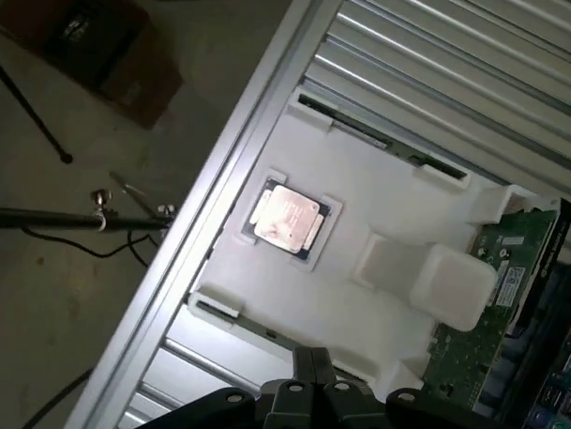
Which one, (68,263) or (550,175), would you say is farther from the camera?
(68,263)

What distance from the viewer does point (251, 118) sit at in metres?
0.303

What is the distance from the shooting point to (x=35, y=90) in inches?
47.14

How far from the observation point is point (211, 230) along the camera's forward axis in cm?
29.5

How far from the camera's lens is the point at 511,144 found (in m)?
0.301

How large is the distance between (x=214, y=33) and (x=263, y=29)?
0.531ft

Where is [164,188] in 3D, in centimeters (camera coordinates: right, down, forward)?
(-37.9, -8.2, 115.4)

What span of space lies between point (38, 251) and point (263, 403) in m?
1.292

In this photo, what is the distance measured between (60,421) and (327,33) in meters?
1.318

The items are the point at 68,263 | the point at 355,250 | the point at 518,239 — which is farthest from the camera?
the point at 68,263

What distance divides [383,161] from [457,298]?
16.5 centimetres

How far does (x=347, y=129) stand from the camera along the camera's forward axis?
0.281m

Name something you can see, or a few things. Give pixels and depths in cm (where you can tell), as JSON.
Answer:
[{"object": "square silver processor chip", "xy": [286, 218], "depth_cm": 27.5}, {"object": "white holder", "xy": [359, 196], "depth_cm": 28.9}, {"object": "green circuit card", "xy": [496, 270]}]

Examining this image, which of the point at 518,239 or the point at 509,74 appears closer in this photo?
the point at 518,239

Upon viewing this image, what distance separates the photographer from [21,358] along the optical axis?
1.117m

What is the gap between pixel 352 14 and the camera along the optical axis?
30.7 centimetres

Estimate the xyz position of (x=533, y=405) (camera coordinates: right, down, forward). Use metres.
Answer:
(0.183, 0.140, 0.268)

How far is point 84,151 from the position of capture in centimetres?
117.5
